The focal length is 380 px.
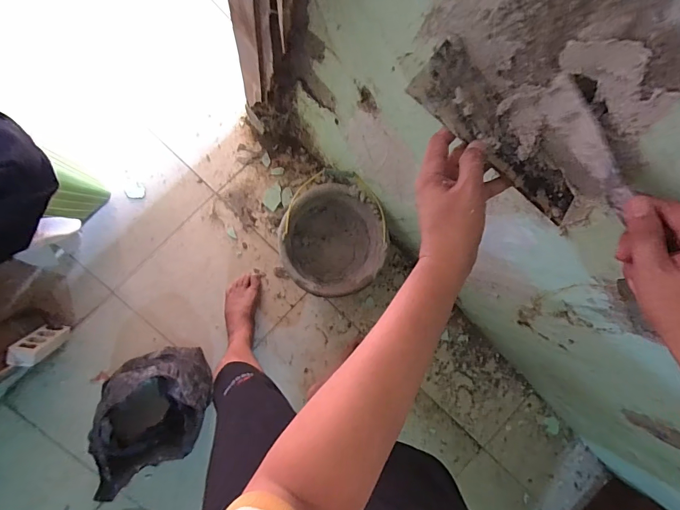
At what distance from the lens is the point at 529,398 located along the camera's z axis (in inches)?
51.84

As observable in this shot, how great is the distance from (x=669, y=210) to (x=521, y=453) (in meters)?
1.330

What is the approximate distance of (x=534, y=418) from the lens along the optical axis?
4.344 ft

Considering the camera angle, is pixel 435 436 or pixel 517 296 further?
pixel 435 436

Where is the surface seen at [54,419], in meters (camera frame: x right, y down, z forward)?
(-0.845, 0.489, 1.169)

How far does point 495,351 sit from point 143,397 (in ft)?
3.475

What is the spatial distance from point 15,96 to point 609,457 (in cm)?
204.5

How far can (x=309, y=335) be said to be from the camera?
120.0 centimetres

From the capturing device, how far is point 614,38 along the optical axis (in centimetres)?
27.1

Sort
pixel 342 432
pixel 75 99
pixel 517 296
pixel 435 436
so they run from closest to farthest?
pixel 342 432, pixel 517 296, pixel 75 99, pixel 435 436

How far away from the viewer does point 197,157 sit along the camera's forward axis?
1165 mm

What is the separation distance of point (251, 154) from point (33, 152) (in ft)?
1.870

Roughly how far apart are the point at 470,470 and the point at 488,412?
0.204 meters

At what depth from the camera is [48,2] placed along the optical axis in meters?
1.108

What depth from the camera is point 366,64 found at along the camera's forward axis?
0.550 metres

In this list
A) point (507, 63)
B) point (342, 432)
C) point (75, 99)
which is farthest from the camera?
point (75, 99)

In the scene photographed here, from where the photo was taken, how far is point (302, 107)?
908mm

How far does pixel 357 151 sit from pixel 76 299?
0.914m

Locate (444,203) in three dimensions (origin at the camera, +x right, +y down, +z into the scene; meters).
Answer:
(0.093, -0.045, 0.335)

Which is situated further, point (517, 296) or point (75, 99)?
point (75, 99)

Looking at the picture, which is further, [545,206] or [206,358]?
[206,358]

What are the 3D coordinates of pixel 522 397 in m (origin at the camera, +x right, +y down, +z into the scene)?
(0.638, 0.500, 1.314)

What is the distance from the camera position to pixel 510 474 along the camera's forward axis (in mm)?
1324
